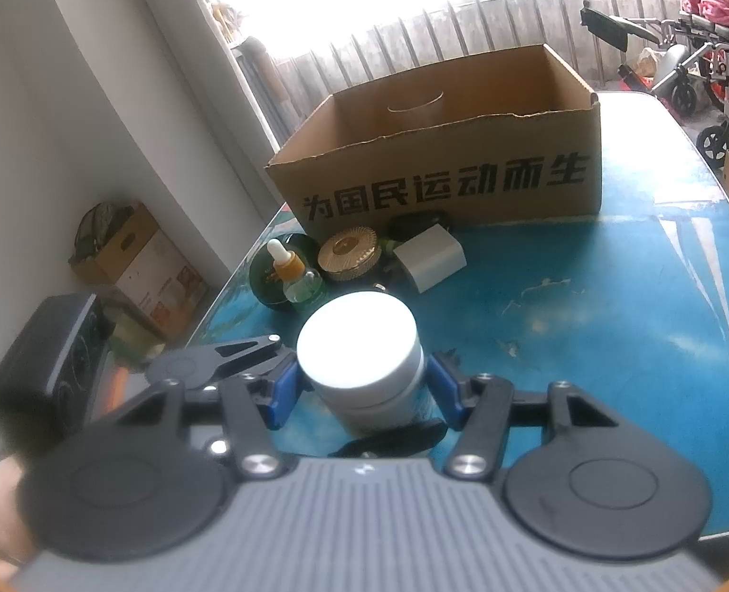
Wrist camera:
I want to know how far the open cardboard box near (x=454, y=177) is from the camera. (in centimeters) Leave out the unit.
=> 29.0
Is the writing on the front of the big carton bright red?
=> No, it's black.
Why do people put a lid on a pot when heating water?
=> A lid keeps the heat in, so the water boils sooner.
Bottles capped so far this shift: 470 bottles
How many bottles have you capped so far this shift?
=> 470 bottles.
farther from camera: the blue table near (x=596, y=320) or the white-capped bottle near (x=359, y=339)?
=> blue table
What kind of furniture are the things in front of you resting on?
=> Table
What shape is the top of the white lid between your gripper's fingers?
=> Round.
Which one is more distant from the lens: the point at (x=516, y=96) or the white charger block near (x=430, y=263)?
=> point at (x=516, y=96)
